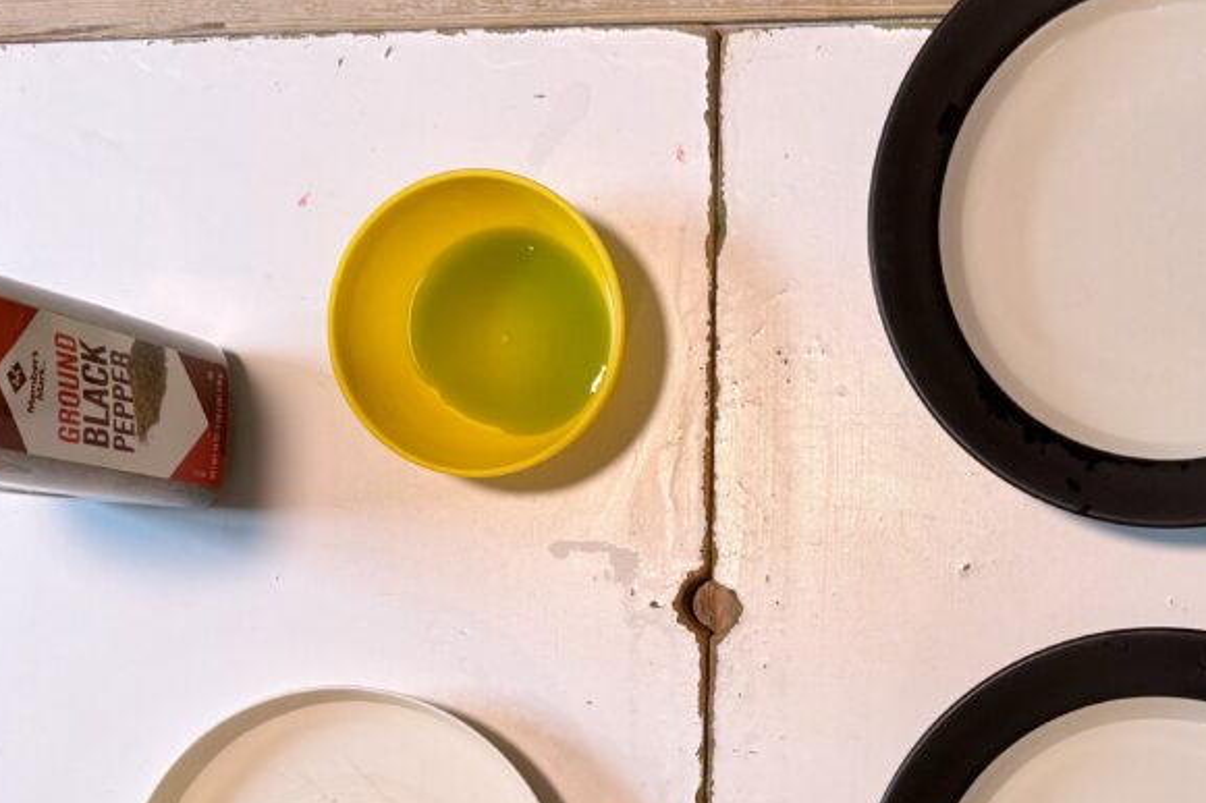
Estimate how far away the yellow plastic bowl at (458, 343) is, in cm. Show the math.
Edge pixels: (476, 169), (476, 480)
Physical size ≈ 17.4 cm
Size in the image = 480 − 169 = 311 px
Focal length ≈ 1430 px
Distance = focal length × physical size ÷ size in the image = 1430 × 17.4 ÷ 311 = 80.0 cm
